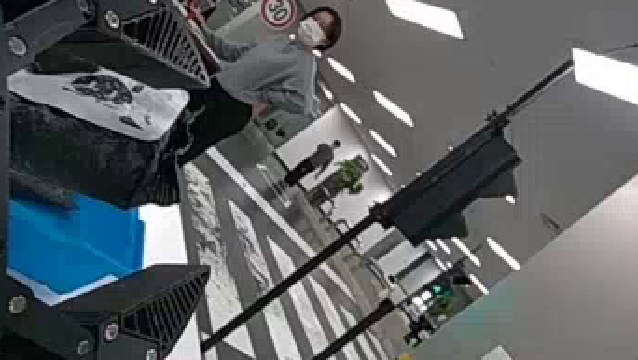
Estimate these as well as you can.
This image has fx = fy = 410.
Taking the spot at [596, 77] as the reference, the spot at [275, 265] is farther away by 2.2 m.
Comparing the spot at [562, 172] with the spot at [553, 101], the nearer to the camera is the spot at [553, 101].
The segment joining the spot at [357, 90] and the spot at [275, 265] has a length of 4.1 m.
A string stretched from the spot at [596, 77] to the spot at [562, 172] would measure 1.4 m.
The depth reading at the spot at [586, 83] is 2.3 m.
